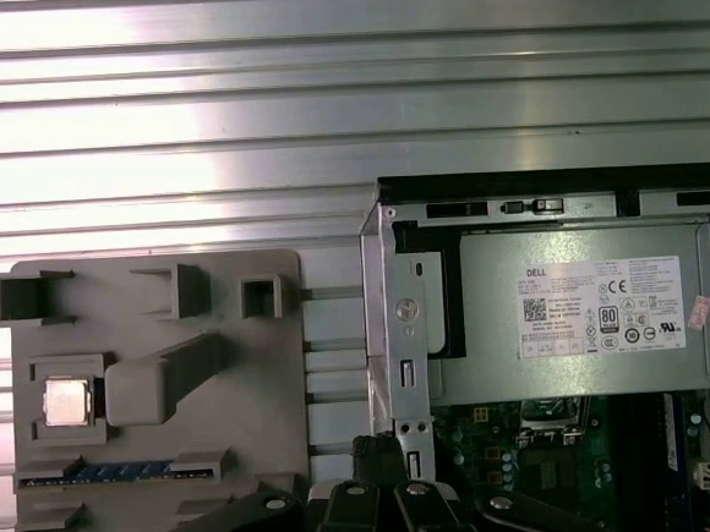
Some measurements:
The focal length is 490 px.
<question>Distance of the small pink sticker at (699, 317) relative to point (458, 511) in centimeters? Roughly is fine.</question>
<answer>18 cm.</answer>
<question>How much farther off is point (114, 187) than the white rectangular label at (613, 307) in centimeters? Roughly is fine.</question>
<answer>15 cm.</answer>
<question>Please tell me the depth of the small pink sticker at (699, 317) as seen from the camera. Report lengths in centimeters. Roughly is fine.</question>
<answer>22 cm.</answer>
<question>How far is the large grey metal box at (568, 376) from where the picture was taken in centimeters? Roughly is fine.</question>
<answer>22 cm.</answer>
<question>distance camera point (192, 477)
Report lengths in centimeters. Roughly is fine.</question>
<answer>34 cm.</answer>
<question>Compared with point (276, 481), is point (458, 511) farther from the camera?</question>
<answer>No.</answer>
